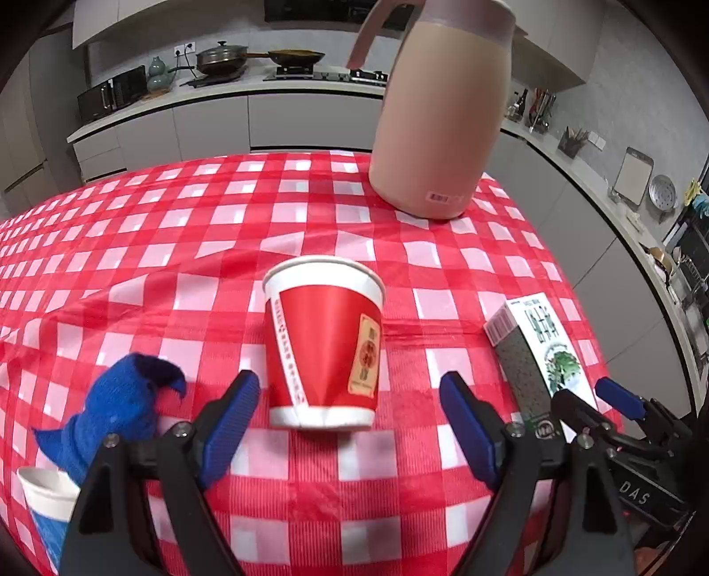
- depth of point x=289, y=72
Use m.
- 1.101 metres
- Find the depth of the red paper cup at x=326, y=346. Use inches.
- 4.8 inches
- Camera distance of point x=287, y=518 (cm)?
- 11.3 centimetres
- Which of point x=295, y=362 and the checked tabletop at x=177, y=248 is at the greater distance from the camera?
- The checked tabletop at x=177, y=248
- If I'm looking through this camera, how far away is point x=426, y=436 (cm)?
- 15.1 centimetres
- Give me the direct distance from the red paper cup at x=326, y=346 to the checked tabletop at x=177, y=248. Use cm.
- 19.2 centimetres
